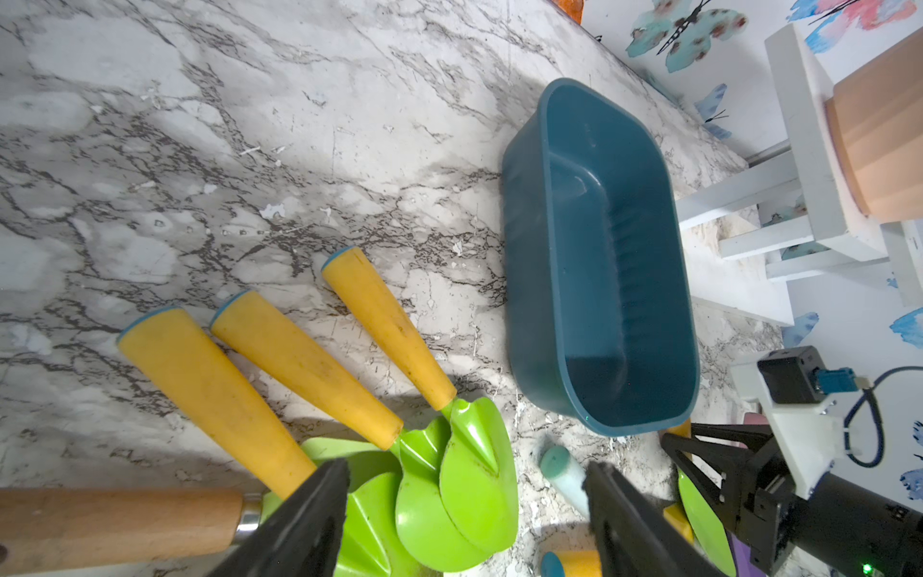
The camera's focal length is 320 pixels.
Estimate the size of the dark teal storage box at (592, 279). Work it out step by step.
Actual size ~ 23.7 cm
Edge pixels: (564, 78), (615, 435)
Size in the image = sqrt((615 - 564)**2 + (435 - 78)**2) = 361 px
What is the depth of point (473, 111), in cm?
27.8
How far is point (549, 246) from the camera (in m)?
0.200
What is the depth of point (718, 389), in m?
0.416
